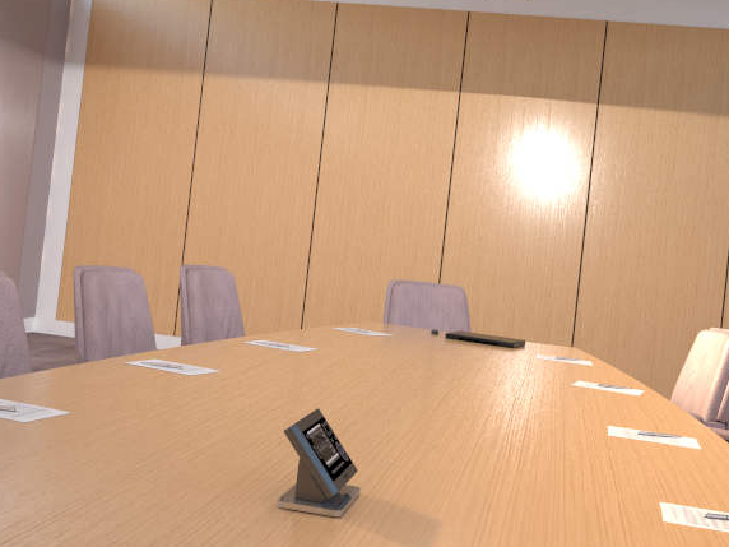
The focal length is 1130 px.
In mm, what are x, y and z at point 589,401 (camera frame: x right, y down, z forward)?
(711, 401, 3646)

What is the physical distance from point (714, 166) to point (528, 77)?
1.58 meters

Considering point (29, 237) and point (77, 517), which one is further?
point (29, 237)

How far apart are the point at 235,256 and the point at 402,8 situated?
8.10ft

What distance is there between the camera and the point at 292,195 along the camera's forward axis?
9.32m

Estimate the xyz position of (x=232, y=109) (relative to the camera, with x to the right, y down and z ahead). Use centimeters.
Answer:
(-111, -138, 939)

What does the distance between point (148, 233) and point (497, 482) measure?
761cm

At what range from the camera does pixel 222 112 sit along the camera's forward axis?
9407mm

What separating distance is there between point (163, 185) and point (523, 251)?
3.05 meters

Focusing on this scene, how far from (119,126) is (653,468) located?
767 centimetres

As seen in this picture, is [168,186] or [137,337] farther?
[168,186]

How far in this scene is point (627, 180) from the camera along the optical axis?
8.85m

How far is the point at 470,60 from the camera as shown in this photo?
9042mm

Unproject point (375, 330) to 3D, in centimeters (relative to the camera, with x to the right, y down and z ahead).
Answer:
(5, 26, 524)

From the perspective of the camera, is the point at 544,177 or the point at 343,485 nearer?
the point at 343,485

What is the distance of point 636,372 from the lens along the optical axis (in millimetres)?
8880

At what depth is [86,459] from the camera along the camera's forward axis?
2.03 meters

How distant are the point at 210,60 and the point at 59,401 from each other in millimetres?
7188

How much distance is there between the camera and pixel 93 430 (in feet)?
7.51

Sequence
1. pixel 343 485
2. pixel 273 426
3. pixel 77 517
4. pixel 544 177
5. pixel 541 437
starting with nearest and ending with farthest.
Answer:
1. pixel 77 517
2. pixel 343 485
3. pixel 273 426
4. pixel 541 437
5. pixel 544 177

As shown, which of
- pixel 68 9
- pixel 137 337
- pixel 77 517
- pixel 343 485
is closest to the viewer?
pixel 77 517

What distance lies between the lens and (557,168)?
8.94 metres

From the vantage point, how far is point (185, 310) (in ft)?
16.6
